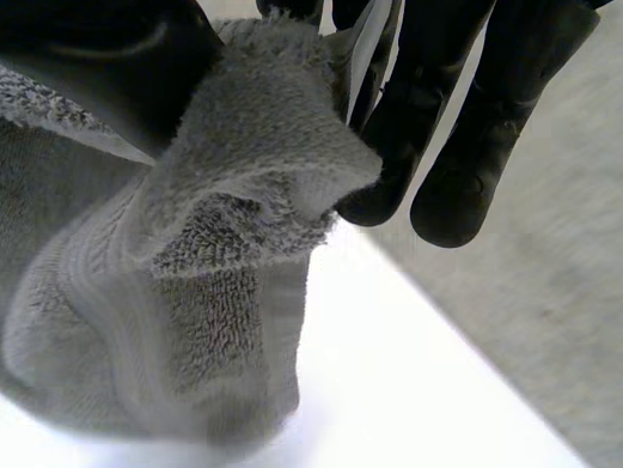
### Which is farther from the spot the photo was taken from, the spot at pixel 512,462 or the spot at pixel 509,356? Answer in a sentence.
Seen from the camera, of the spot at pixel 512,462 and the spot at pixel 509,356 the further one is the spot at pixel 509,356.

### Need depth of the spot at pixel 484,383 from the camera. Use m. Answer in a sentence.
The spot at pixel 484,383 appears at a camera distance of 0.620 metres.

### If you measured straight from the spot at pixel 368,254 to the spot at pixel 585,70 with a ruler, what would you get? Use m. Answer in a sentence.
The actual distance between the spot at pixel 368,254 and the spot at pixel 585,70 is close to 0.349 metres.

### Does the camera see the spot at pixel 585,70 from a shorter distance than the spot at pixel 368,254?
Yes.

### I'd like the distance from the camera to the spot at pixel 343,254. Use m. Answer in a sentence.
In camera coordinates, the spot at pixel 343,254 has a depth of 0.659 metres.

